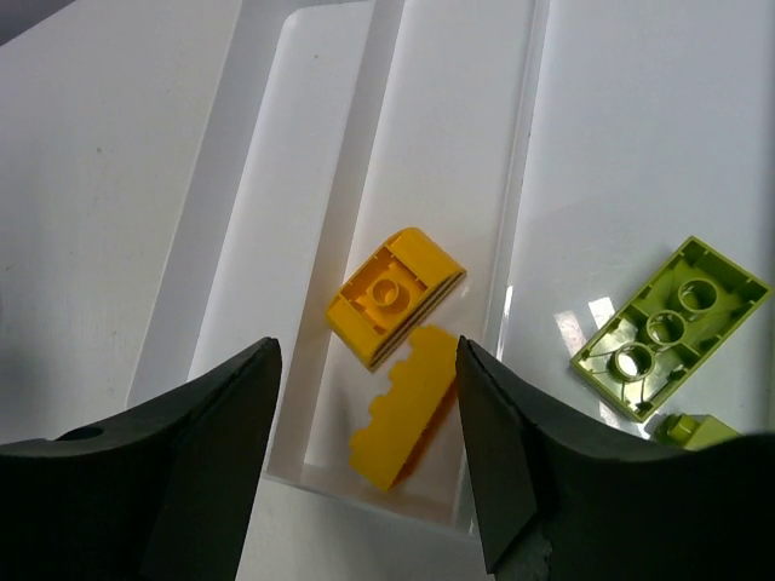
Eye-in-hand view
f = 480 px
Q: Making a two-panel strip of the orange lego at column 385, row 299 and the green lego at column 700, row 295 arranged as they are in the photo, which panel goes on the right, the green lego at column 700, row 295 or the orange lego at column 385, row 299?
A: the green lego
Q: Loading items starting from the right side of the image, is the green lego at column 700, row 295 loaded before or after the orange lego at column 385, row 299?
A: before
